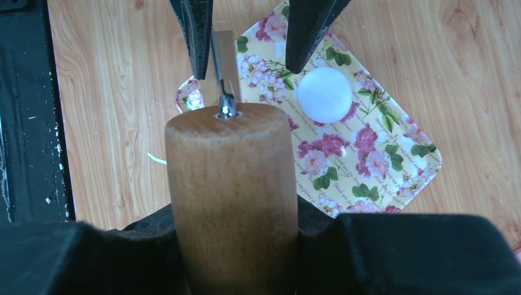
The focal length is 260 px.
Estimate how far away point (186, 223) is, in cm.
7.4
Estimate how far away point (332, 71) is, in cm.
33.0
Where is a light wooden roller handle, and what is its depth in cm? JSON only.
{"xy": [232, 180], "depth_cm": 6.7}
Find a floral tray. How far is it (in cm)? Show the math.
Pixel: (368, 157)
Opposite edges: (243, 34), (402, 207)
Span in the image = √((402 - 243)² + (207 - 34)²) = 235 px
True span ≈ 29.7 cm
Distance = focal length · true span / span in the image = 260 · 29.7 / 235 = 32.9 cm
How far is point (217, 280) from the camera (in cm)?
7.4
